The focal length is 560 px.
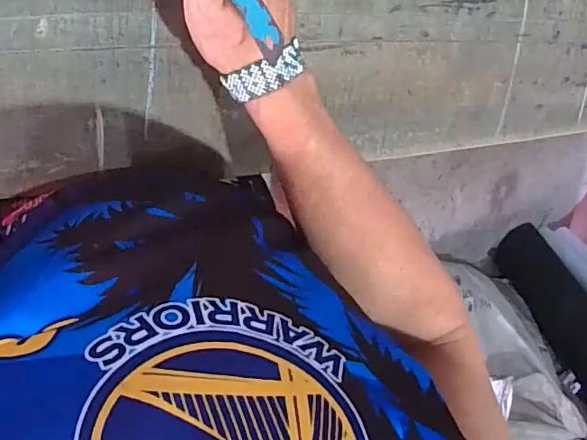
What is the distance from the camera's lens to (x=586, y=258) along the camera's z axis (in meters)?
2.298

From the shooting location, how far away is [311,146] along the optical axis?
35.4cm

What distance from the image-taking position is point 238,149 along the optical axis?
468mm

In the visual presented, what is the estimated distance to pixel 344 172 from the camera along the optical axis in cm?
35.9

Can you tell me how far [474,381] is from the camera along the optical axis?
345 mm

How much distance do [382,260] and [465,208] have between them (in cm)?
173.8

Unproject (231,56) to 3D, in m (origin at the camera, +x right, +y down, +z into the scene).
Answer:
(-0.037, -0.101, 0.332)

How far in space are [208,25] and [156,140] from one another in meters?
0.139

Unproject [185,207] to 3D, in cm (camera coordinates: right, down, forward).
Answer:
(-6.5, -0.8, 33.0)

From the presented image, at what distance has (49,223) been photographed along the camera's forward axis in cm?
34.9

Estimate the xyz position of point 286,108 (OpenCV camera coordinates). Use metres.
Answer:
(-0.004, -0.070, 0.349)

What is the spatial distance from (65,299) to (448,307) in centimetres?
24.5

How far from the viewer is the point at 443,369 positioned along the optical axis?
344mm

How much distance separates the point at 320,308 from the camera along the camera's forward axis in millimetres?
268

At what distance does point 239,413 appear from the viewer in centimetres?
19.7
